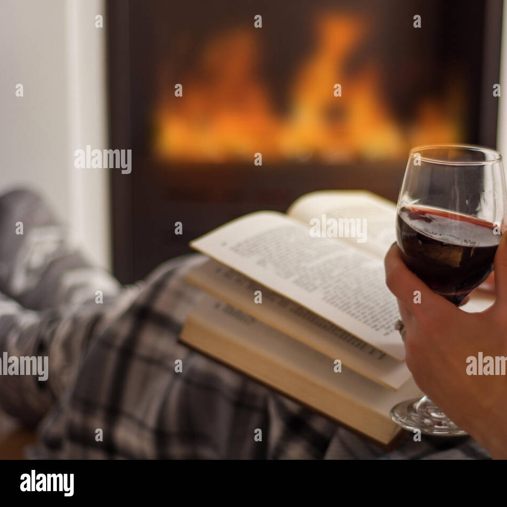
length the wine glass at (448, 238) please
No need to be exact. Tell me briefly.
It's about 7 inches long.

Test: the wine glass at (448, 238) width greater than 1.1 inches?
yep

What's the grasp width for the red wine at (446, 248)? No need to be exact. Tell me briefly.
I'd estimate 3 inches.

